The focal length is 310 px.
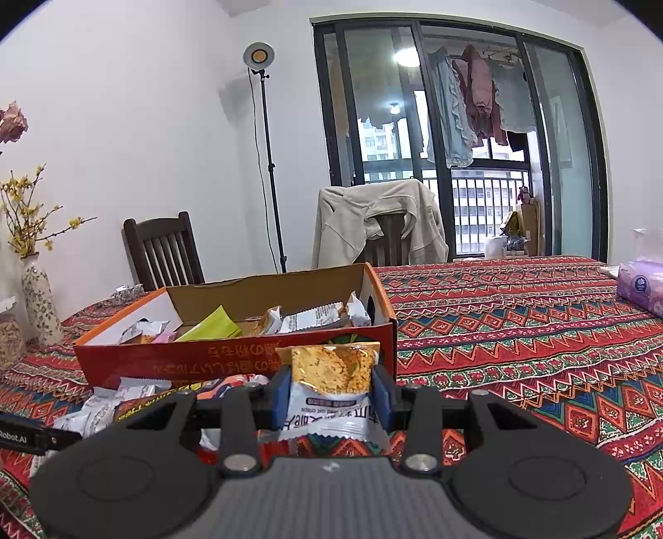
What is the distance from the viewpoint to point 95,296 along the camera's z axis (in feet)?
2.326

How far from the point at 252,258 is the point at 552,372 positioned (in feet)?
6.449

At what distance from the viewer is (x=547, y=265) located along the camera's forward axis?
1.945ft

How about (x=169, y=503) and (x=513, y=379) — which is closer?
(x=169, y=503)

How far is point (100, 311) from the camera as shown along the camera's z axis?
24.58 inches

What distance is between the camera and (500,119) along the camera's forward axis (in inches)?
90.52

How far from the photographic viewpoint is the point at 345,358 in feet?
0.432

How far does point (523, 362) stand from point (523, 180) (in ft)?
13.676

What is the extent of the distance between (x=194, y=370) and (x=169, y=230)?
1045 mm

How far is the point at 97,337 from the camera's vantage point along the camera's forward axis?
0.280 metres

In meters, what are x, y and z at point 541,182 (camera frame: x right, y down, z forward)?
(2.547, -1.426, 2.924)

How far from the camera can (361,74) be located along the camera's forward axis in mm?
1739

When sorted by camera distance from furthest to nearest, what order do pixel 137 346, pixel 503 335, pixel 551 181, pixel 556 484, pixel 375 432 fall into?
1. pixel 551 181
2. pixel 503 335
3. pixel 137 346
4. pixel 375 432
5. pixel 556 484

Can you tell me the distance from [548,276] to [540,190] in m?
3.520

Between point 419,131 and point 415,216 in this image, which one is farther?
point 419,131

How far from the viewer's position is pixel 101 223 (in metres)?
0.731

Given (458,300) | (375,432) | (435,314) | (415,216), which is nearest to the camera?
(375,432)

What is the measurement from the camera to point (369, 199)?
3.891 feet

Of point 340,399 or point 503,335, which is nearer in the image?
point 340,399

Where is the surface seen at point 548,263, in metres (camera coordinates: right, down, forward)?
(0.522, -0.089, 0.609)

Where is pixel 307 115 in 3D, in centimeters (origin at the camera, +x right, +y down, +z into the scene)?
(-16.3, -119.7, 174.6)

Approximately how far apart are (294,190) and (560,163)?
207.4 cm

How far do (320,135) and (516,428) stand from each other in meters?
2.077
